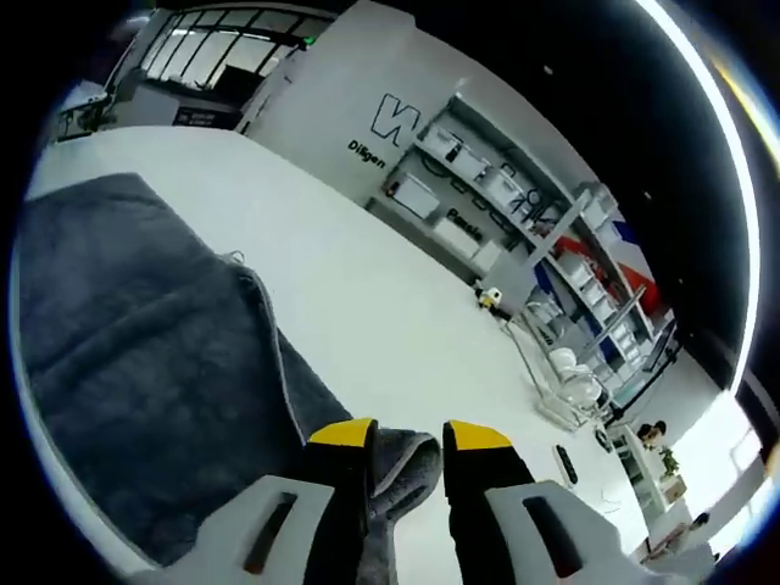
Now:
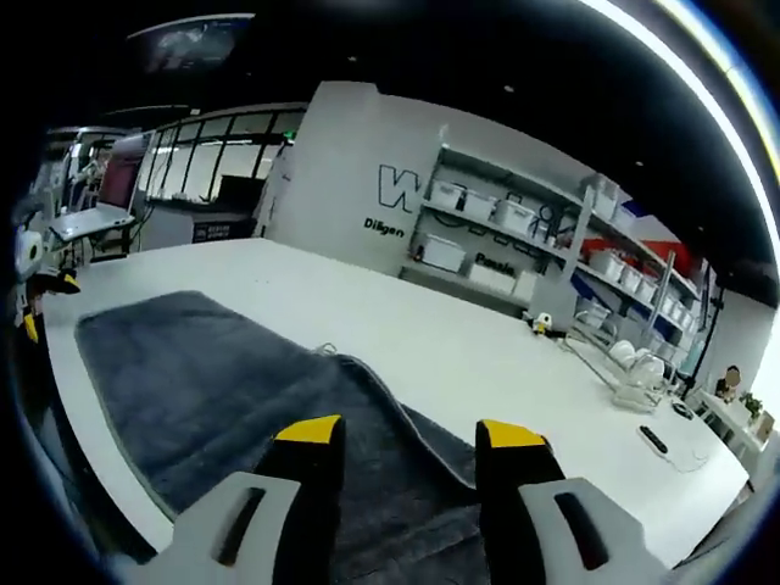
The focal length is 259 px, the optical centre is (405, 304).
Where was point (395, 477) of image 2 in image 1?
[245, 430]
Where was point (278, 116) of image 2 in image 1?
[304, 20]
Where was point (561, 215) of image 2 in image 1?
[548, 204]
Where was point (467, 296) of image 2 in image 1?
[425, 246]
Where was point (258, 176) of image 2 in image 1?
[261, 72]
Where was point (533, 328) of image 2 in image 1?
[479, 299]
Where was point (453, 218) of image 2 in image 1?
[440, 167]
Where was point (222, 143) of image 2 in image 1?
[238, 34]
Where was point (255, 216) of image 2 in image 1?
[243, 110]
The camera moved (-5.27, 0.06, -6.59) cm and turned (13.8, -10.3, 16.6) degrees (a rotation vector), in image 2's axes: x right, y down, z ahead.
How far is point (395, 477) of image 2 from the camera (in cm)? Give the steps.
Same point in image 1: (245, 430)
Lens distortion: too large to triangulate
Estimated depth ≈ 21.5 cm
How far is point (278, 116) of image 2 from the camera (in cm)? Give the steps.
Same point in image 1: (304, 20)
Lens distortion: too large to triangulate
Estimated depth ≈ 292.6 cm
